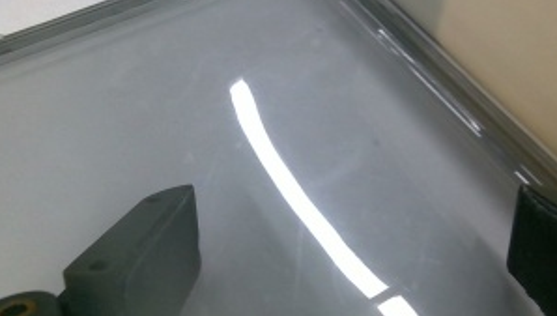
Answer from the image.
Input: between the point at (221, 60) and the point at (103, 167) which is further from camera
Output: The point at (221, 60)
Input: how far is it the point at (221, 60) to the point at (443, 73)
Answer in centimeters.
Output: 7.7 centimetres
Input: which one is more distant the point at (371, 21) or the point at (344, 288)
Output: The point at (371, 21)
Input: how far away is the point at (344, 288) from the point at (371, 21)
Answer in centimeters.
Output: 10.0 centimetres
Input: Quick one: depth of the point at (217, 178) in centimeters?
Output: 12.2 centimetres
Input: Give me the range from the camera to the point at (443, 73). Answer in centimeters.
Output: 13.4 centimetres
